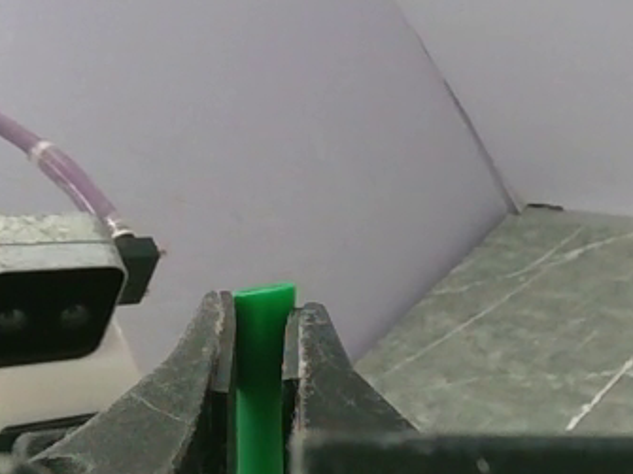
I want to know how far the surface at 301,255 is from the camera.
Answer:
It's roughly 84.0 centimetres from the lens.
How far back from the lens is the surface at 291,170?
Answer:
I'd say 82.6 centimetres.
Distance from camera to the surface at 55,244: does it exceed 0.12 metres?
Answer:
yes
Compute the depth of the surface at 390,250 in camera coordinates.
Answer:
Around 89.1 centimetres.
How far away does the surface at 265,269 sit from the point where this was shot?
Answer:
The depth is 82.3 centimetres.
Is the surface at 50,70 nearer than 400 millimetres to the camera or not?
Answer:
no
